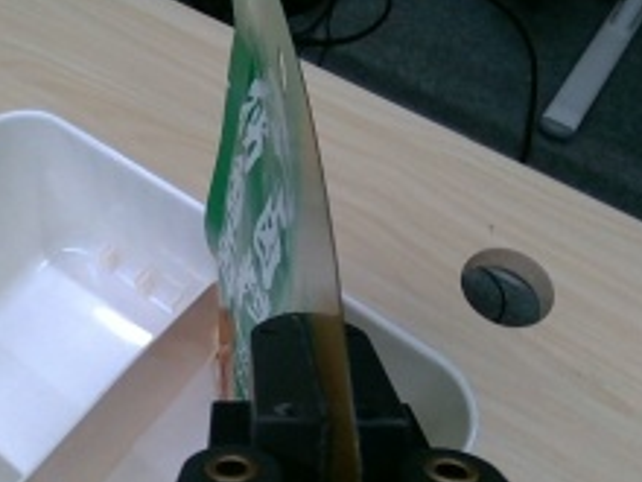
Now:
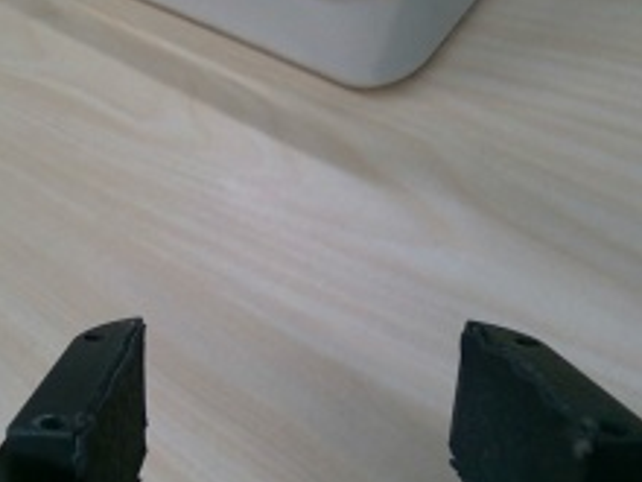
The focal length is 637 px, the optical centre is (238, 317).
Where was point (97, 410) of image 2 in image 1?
on the gripper
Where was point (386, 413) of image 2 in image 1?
out of view
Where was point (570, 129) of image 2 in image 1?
out of view
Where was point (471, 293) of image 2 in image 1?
out of view
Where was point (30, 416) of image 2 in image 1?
on the gripper
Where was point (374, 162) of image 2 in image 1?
out of view
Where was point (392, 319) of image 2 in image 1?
out of view
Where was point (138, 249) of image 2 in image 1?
out of view
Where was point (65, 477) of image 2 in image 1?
on the gripper
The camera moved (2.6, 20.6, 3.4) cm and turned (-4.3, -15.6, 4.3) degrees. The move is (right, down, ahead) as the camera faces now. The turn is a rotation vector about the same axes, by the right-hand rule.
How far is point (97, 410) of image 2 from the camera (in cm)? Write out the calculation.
Match in image 1: it moves with the camera, so can't triangulate
Depth ≈ 7.6 cm
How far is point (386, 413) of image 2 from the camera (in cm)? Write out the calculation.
Match in image 1: out of view, so can't triangulate
Depth ≈ 17.8 cm
